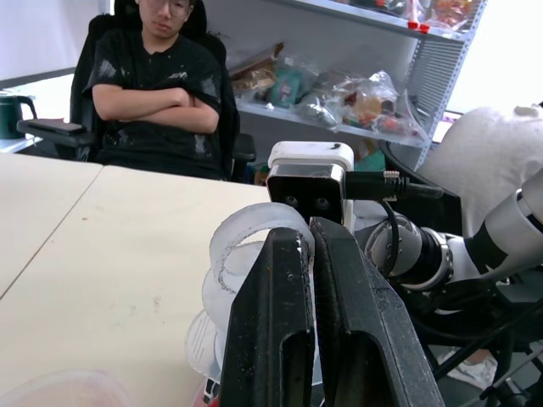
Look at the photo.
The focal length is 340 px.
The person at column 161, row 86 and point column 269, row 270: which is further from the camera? person at column 161, row 86
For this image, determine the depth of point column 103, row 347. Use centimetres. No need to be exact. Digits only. 30
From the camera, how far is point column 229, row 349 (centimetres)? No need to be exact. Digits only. 6
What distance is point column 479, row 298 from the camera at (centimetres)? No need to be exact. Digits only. 34
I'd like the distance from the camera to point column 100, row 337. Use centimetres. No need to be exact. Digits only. 31
